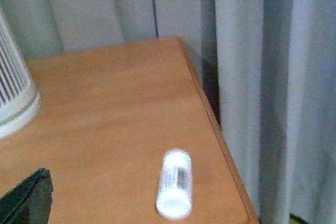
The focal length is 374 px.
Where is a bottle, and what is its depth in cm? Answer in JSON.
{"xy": [174, 183], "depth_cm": 32.3}
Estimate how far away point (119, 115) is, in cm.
47.4
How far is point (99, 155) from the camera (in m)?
0.413
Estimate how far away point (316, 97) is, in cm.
67.9
